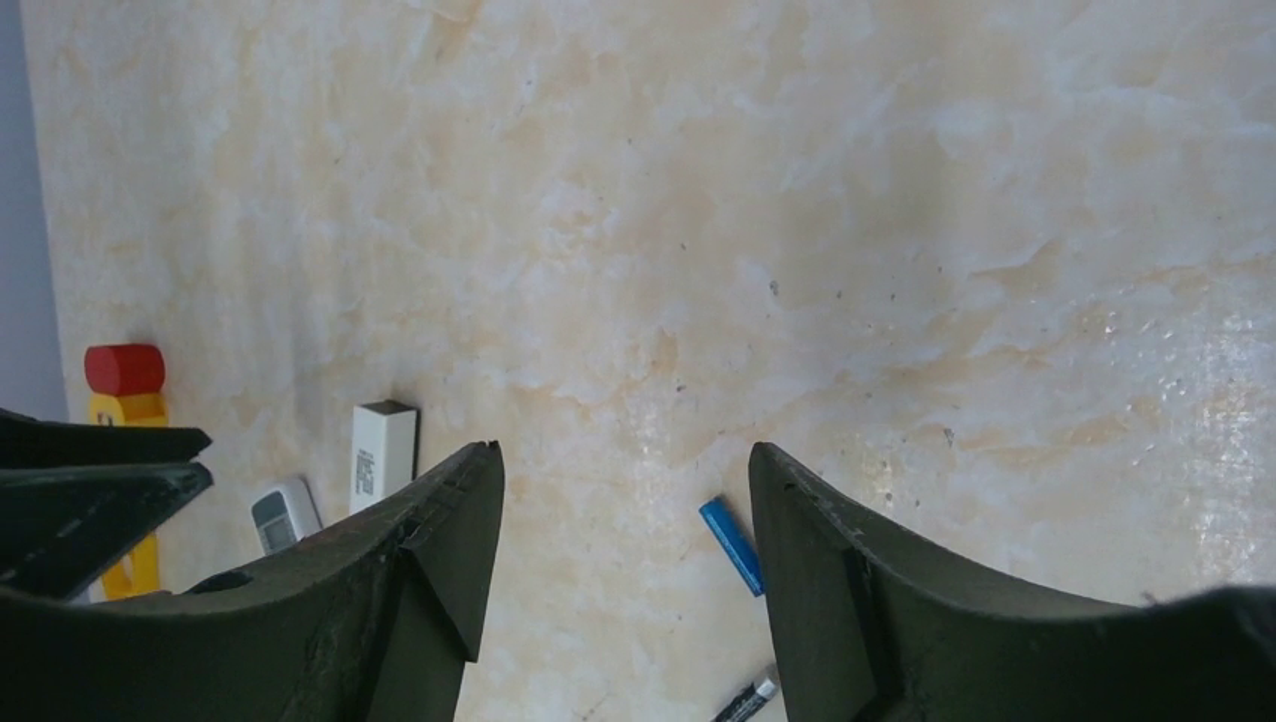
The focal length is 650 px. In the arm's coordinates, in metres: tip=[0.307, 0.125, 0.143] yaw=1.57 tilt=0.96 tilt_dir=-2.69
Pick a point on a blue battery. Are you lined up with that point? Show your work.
Blue battery: at (715, 512)
Spot straight below the gripper: (797, 407)
Gap right in the picture ≈ -0.033 m
Gap up in the picture ≈ -0.046 m
Picture right, in the arm's axes = (cos(yaw), sin(yaw)) = (cos(1.57), sin(1.57)) = (0.001, 1.000)
Picture up, in the arm's axes = (-sin(yaw), cos(yaw)) = (-1.000, 0.001)
Move = gap right × picture right + gap up × picture up = -0.033 × (0.001, 1.000) + (-0.046) × (-1.000, 0.001) = (0.046, -0.033) m
Target = tip + move = (0.307, 0.125) + (0.046, -0.033) = (0.353, 0.092) m
Distance to move = √(0.046² + (-0.033)²) = 0.057 m
Lined up (within 0.02 m)? 0.057 ≥ 0.02, so no
